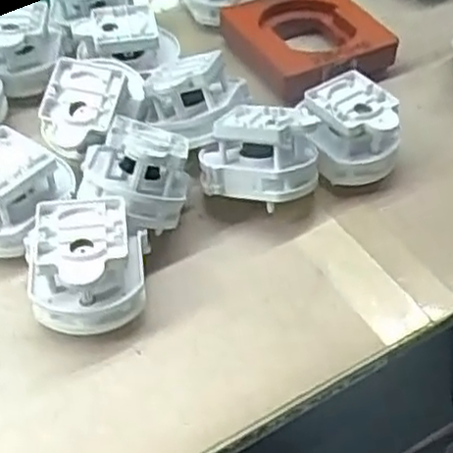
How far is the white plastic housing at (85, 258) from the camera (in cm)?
37.2
